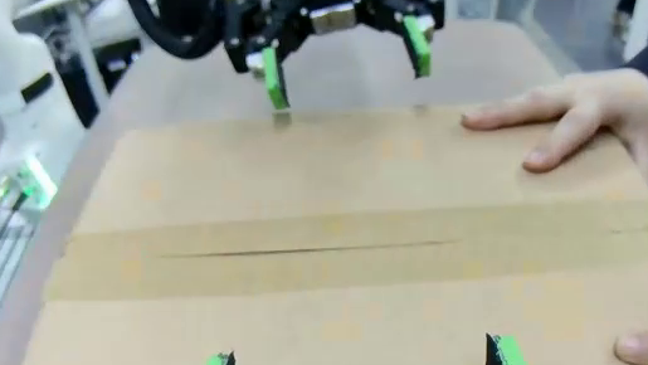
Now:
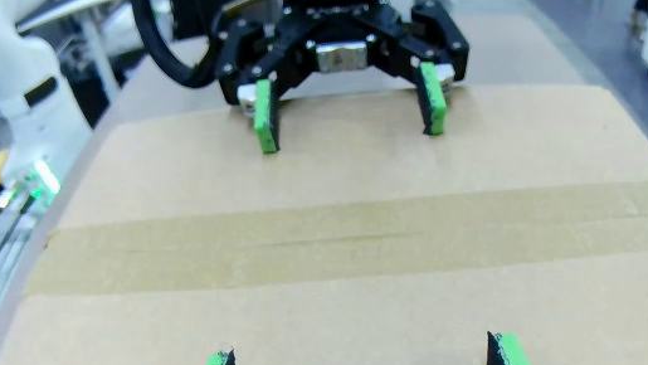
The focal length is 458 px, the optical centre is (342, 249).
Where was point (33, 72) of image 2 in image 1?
[30, 68]
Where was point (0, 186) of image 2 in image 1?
out of view
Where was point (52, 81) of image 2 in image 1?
[47, 77]
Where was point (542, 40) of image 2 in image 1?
[532, 47]
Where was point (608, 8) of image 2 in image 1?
[591, 7]
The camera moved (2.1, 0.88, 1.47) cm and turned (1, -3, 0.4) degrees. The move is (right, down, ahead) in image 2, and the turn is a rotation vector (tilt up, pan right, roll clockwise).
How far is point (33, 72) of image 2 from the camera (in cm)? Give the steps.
Match in image 1: (30, 68)
Lens distortion: too large to triangulate
Depth ≈ 46.7 cm
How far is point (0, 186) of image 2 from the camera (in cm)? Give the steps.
Match in image 1: out of view, so can't triangulate
Depth ≈ 63.3 cm
